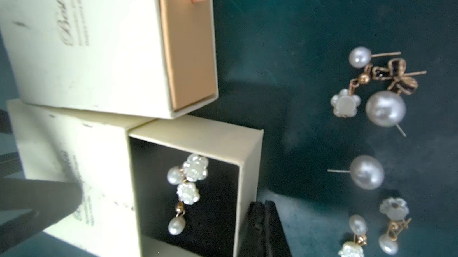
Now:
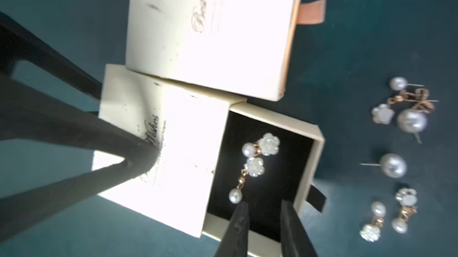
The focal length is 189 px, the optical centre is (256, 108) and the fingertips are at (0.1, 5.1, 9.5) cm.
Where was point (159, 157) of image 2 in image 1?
[82, 194]
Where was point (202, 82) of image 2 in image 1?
[94, 106]
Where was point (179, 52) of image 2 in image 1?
[61, 74]
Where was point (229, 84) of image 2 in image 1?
[120, 105]
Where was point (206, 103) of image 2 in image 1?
[102, 131]
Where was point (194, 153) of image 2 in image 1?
[109, 189]
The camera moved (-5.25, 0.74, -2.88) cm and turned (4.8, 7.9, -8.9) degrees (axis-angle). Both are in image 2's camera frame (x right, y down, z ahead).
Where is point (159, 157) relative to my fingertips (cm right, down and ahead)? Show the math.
Same point in image 1: (82, 194)
Lens distortion: small
Without the rotation = (82, 194) rotated by (-4.8, -7.9, 8.9) degrees = (1, 194)
Shift in x = 1 - 159 = -158 px
Pixels from centre = 1 - 256 = -255 px
Depth = (focal length * move right - pixels from centre * move ahead) / shift = (189 * (-5.25) - (-255) * (-2.88)) / (-158) = (-992.25 - 734.4) / (-158) = -1726.65 / (-158) = 10.9 cm
Right of the camera ~ -5.6 cm
Down from the camera ~ 2.6 cm
From the fingertips = (right, down, depth) - fingertips = (-5.6, 2.6, 10.9) - (0.1, 5.1, 9.5) = (-5.7, -2.5, 1.4) cm
Would closing now pinch that exact spot? no
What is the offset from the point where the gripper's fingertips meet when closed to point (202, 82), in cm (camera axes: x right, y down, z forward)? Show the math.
Same point in image 1: (94, 106)
Lens distortion: small
Without the rotation = (94, 106) rotated by (-4.8, -7.9, 8.9) degrees = (45, 92)
Shift in x = 45 - 202 = -157 px
Pixels from centre = 45 - 256 = -211 px
Depth = (focal length * move right - pixels from centre * move ahead) / shift = (189 * (-5.25) - (-211) * (-2.88)) / (-157) = (-992.25 - 607.68) / (-157) = -1599.93 / (-157) = 10.2 cm
Right of the camera = (x - centre x) * depth / focal length = (202 - 256) * 10.2 / 189 = -2.9 cm
Down from the camera = (y - centre y) * depth / focal length = (82 - 108) * 10.2 / 189 = -1.4 cm
From the fingertips = (right, down, depth) - fingertips = (-2.9, -1.4, 10.2) - (0.1, 5.1, 9.5) = (-3.0, -6.5, 0.7) cm
Would closing now pinch that exact spot? no
